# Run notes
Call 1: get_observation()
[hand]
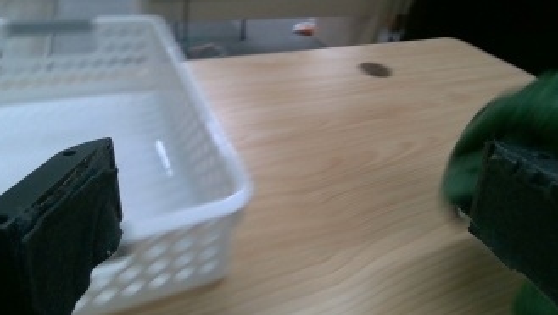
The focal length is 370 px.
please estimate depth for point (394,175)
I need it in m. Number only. 0.355
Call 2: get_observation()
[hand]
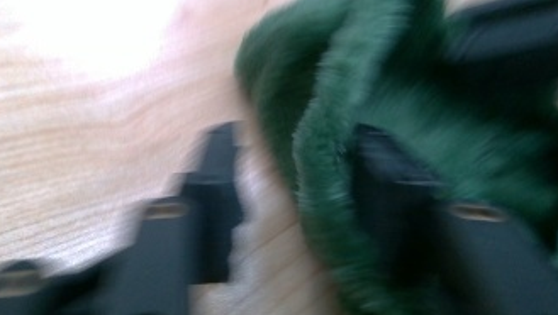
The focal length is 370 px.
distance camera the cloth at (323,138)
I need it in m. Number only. 0.091
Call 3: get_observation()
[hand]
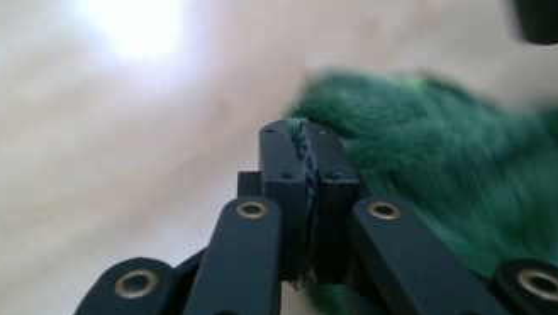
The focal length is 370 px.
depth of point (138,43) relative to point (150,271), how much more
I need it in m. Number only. 0.156
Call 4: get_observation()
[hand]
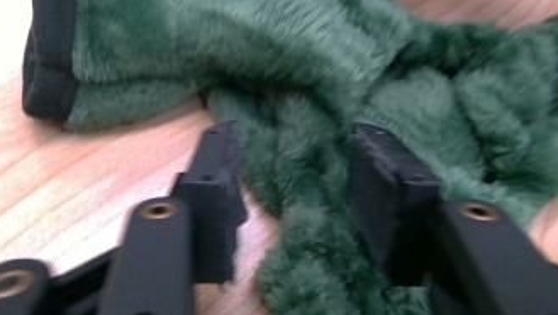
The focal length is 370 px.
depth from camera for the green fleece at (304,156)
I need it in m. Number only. 0.104
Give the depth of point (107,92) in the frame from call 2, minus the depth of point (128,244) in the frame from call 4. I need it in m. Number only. 0.072
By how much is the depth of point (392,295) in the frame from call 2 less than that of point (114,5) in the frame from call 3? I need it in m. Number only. 0.149
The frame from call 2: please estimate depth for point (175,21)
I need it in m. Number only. 0.158
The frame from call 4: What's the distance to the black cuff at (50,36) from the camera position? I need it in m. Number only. 0.103
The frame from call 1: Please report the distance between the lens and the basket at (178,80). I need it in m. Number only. 0.293
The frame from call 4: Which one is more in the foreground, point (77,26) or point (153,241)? point (153,241)
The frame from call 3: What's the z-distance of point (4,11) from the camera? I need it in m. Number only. 0.228
